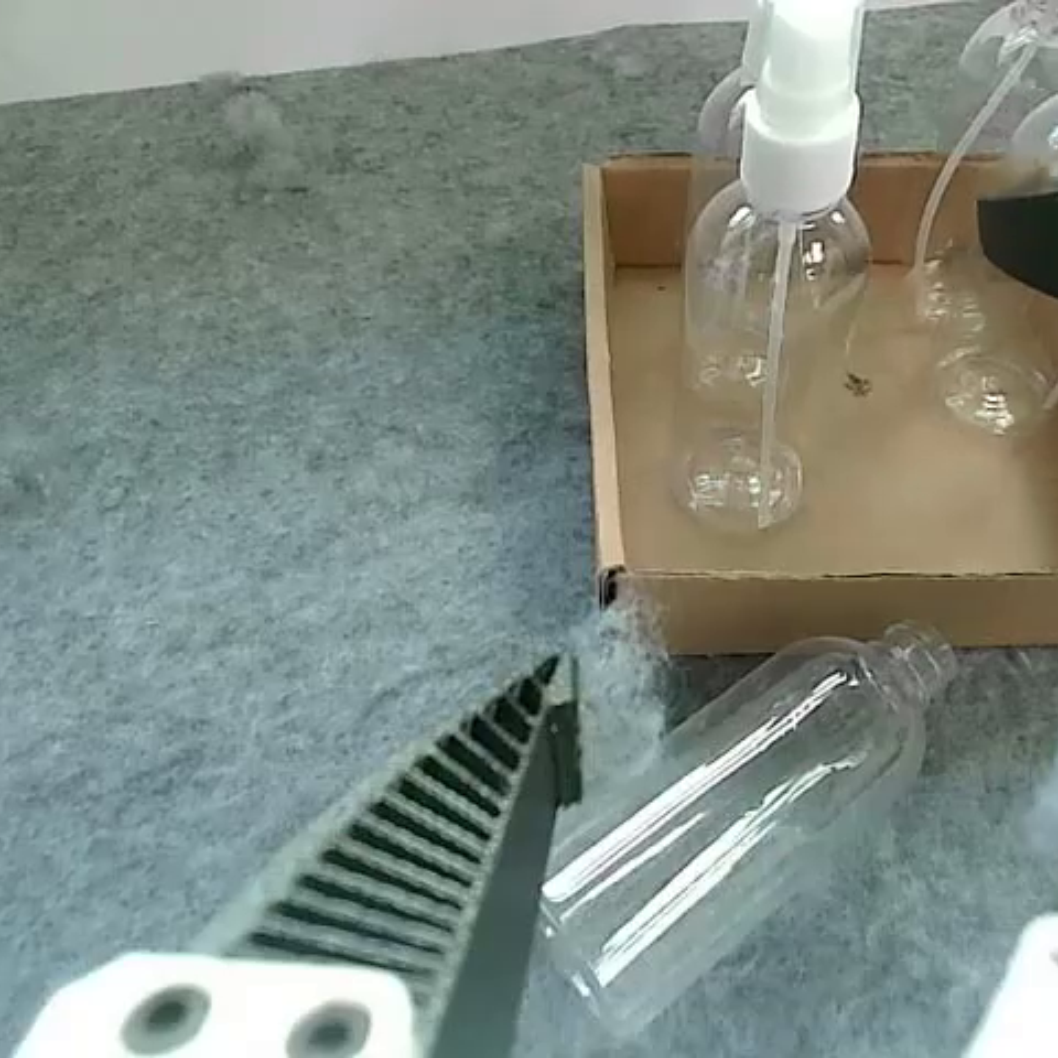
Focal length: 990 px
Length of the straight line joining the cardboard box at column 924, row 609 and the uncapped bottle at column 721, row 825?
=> 7.1 centimeters
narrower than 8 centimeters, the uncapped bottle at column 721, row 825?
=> Yes
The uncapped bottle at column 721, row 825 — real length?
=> 12.6 centimeters
